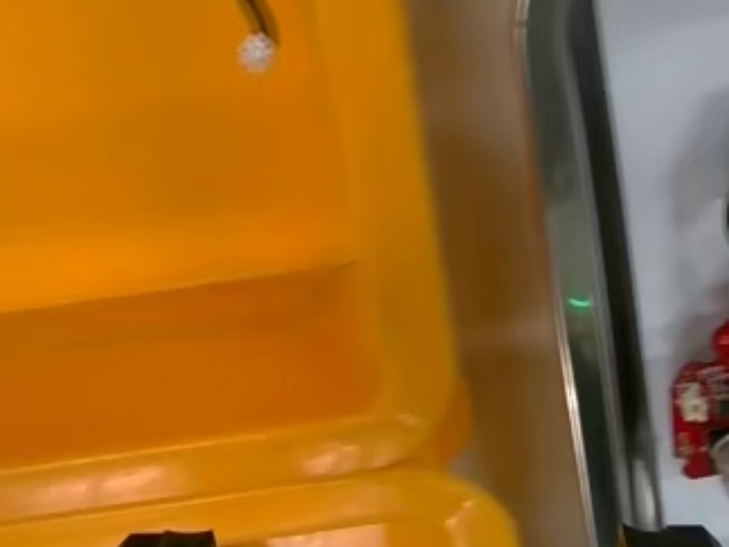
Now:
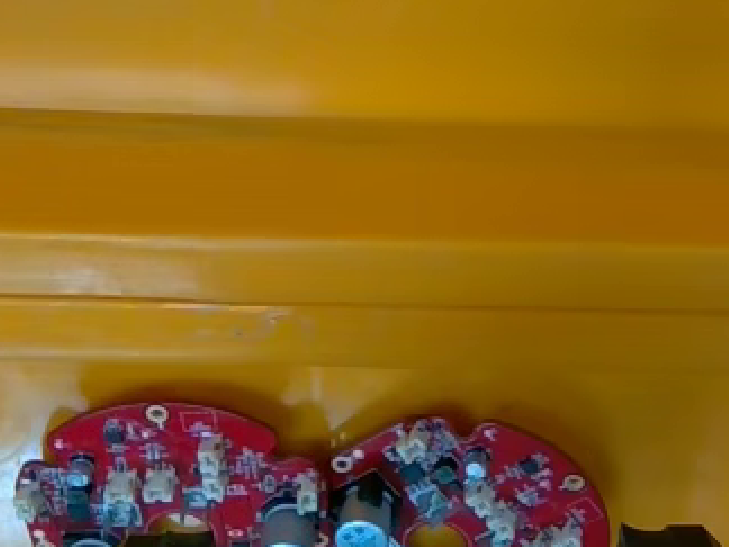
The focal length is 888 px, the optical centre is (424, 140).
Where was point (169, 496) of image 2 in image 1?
out of view
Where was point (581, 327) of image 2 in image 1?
[45, 532]
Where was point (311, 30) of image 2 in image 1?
out of view
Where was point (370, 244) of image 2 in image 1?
out of view
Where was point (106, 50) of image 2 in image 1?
out of view
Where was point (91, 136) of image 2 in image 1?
out of view
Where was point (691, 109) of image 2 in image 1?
[232, 260]
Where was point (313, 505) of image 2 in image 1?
out of view
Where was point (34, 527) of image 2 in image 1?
out of view
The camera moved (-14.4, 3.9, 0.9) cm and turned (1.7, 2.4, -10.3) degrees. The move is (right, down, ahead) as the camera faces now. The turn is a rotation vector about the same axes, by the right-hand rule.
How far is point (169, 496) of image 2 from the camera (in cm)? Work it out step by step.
Same point in image 1: out of view, so can't triangulate
Estimated depth ≈ 25.6 cm
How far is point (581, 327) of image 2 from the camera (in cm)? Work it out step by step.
Same point in image 1: (45, 532)
Lens distortion: small
Corrected for the turn = (45, 532) rotated by (-1.7, -2.4, 10.3) degrees = (-74, 492)
Shift in x = -74 - 581 = -655 px
Pixels from centre = -74 - 424 = -498 px
Depth = (focal length * move right - pixels from centre * move ahead) / shift = (888 * (-14.4) - (-498) * 0.9) / (-655) = (-12787.2 - (-448.2)) / (-655) = -12339 / (-655) = 18.8 cm
